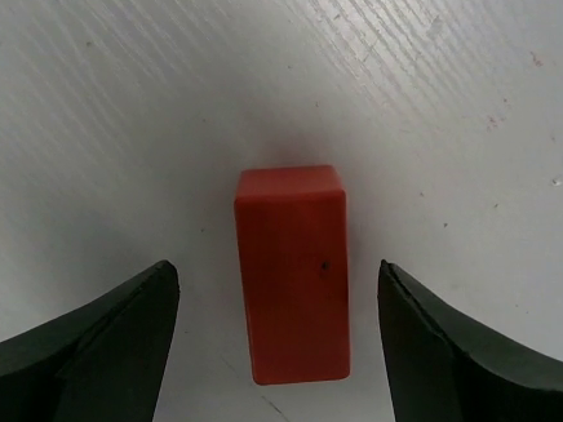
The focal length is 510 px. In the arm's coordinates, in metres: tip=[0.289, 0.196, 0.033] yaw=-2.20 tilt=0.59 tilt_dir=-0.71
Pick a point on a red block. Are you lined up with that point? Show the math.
Red block: pixel (291, 209)
Spot straight below the gripper: (277, 274)
Error right in the image ≈ 0.004 m
Error up in the image ≈ 0.022 m
Image right, in the arm's axes = (cos(yaw), sin(yaw)) = (cos(-2.20), sin(-2.20)) = (-0.589, -0.808)
Image up, in the arm's axes = (-sin(yaw), cos(yaw)) = (0.808, -0.589)
Move = error right × image right + error up × image up = 0.004 × (-0.589, -0.808) + 0.022 × (0.808, -0.589) = (0.015, -0.016) m
Goal = tip + move = (0.289, 0.196) + (0.015, -0.016) = (0.304, 0.180) m
Distance to move = √(0.015² + (-0.016)²) = 0.022 m
Lined up (within 0.02 m)? 0.022 ≥ 0.02, so no
